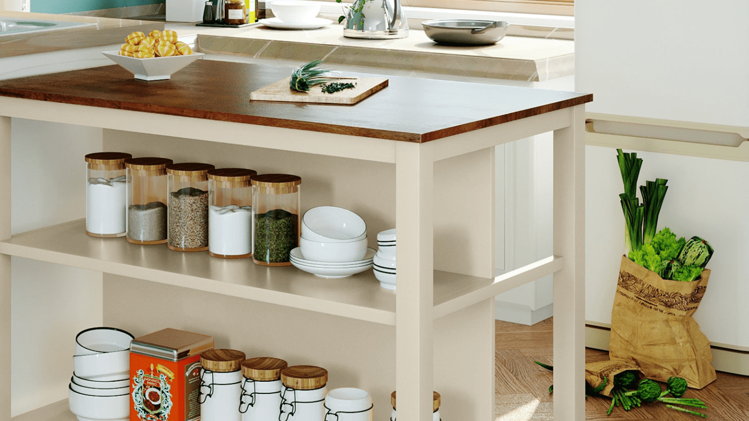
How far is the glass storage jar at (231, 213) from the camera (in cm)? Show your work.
Endpoints: (232, 168), (229, 258)
True span ≈ 19.2 cm
Apparent span = √((232 − 229)² + (258 − 168)²) = 90 px
Focal length ≈ 1270 px
Depth = focal length × true span / apparent span = 1270 × 19.2 / 90 = 270.9 cm
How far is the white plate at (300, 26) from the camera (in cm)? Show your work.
Endpoints: (259, 22), (331, 24)
True span ≈ 28.3 cm
Apparent span = √((331 − 259)² + (24 − 22)²) = 72 px
Depth = focal length × true span / apparent span = 1270 × 28.3 / 72 = 499.2 cm
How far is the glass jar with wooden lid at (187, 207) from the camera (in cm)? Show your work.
Endpoints: (190, 162), (190, 251)
True span ≈ 19.5 cm
Apparent span = 251 − 162 = 89 px
Depth = focal length × true span / apparent span = 1270 × 19.5 / 89 = 278.3 cm
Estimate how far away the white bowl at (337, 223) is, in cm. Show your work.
Endpoints: (301, 225), (365, 225)
True span ≈ 13.4 cm
Apparent span = 365 − 301 = 64 px
Depth = focal length × true span / apparent span = 1270 × 13.4 / 64 = 265.9 cm
